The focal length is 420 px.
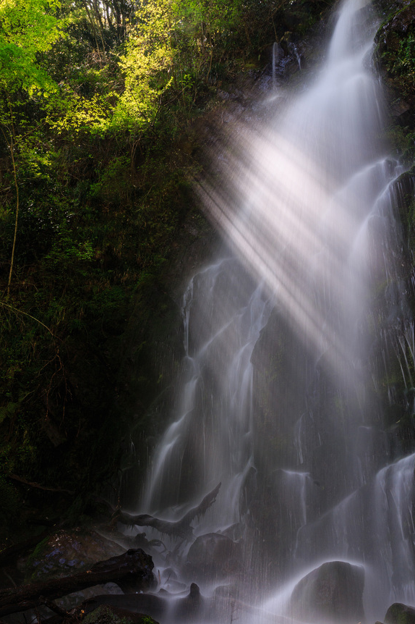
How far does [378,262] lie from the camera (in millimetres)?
8332

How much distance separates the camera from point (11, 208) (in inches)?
453

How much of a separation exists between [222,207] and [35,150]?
5.41 metres

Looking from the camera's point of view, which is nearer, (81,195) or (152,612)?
(152,612)

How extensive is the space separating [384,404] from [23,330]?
7727 mm

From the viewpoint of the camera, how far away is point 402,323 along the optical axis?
7.43m

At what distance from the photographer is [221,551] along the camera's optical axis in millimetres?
6934

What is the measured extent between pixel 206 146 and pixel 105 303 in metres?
6.84

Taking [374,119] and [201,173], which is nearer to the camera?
[374,119]

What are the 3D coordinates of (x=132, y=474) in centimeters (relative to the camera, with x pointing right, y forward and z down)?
(-161, 912, 350)

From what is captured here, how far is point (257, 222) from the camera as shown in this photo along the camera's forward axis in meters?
11.6

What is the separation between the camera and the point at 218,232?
480 inches

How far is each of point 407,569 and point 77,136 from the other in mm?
15433

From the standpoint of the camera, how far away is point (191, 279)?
453 inches

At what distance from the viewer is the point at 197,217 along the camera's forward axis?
12719 mm

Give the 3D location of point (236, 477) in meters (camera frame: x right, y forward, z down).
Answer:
(0.57, 8.36, 3.29)

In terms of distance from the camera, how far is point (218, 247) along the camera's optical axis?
11.9 meters

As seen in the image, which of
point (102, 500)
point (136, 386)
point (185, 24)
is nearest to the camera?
point (102, 500)

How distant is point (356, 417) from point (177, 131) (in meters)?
11.6

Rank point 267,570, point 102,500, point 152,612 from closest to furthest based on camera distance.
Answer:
point 152,612
point 267,570
point 102,500

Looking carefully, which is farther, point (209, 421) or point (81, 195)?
point (81, 195)

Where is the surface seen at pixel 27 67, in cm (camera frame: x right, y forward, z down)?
(-376, 901, -509)

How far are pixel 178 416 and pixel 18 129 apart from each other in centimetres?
1338
